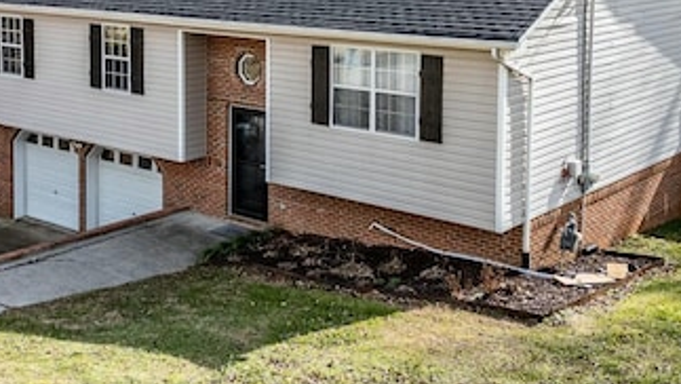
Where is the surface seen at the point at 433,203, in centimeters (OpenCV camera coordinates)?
(126, 16, 1481)

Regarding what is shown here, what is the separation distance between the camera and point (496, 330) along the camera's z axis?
1307cm

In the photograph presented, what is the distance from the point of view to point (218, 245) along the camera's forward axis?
55.3 feet

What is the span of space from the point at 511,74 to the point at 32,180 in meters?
11.7

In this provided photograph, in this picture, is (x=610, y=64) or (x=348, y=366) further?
(x=610, y=64)

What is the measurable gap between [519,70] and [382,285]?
343 cm

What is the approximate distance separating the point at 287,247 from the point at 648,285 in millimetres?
5187

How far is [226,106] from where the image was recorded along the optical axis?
17.7 metres

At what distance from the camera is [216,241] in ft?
56.1

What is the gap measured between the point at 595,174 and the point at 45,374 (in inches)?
352

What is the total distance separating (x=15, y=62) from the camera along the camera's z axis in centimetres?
2072

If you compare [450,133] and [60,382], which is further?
[450,133]

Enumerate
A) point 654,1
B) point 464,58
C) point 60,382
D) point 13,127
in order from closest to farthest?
point 60,382
point 464,58
point 654,1
point 13,127

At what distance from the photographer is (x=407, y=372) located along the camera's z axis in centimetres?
1146

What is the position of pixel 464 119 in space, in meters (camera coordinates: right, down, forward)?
(1.63, -0.97, 14.27)

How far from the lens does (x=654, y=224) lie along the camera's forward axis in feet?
61.8

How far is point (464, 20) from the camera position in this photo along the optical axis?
1406 centimetres

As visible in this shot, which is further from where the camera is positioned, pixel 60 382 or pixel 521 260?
pixel 521 260

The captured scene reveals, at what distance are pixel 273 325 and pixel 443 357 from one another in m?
2.23

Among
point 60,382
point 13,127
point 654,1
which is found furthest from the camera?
point 13,127

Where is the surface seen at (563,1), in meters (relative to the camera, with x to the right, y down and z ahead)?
(3.08, -2.66, 15.05)

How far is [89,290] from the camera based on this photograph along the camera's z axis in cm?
1524

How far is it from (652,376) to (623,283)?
12.2ft
